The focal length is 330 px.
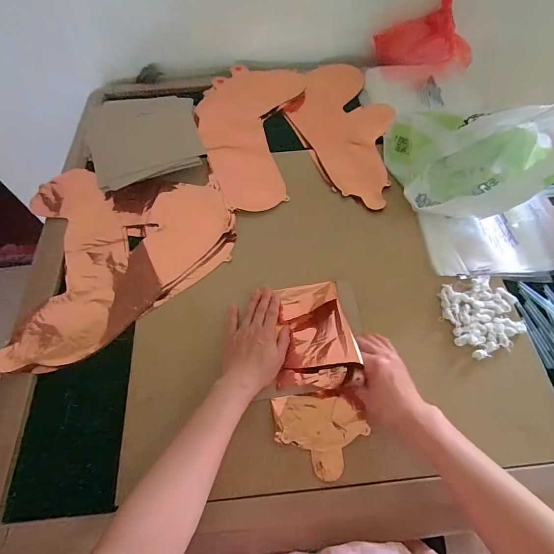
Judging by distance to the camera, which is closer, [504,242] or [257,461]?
[257,461]

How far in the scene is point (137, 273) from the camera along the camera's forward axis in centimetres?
54.8

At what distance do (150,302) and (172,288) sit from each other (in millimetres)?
39

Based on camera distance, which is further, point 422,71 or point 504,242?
point 422,71

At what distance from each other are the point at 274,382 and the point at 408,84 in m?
0.733

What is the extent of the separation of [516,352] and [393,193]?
329 millimetres

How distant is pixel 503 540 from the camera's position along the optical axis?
1.072 feet

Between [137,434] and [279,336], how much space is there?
22.4cm

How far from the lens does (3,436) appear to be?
17.04 inches

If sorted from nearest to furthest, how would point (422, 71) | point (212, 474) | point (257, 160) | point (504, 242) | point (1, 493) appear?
point (212, 474) < point (1, 493) < point (504, 242) < point (257, 160) < point (422, 71)

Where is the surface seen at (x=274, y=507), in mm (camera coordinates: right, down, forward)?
(-3, 294, 415)

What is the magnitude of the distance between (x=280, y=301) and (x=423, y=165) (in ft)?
1.114

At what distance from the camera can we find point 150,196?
0.616 metres

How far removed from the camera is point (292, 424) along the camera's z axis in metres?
0.434

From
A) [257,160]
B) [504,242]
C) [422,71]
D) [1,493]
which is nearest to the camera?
[1,493]

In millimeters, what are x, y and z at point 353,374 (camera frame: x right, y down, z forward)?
(94, 121, 402)

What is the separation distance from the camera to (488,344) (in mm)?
478

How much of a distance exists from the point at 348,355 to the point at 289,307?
0.139 metres

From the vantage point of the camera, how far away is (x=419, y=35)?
745mm

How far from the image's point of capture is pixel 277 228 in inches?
23.46

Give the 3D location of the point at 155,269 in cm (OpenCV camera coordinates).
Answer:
(-20.5, -1.2, 54.7)

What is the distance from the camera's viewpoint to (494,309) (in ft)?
1.649
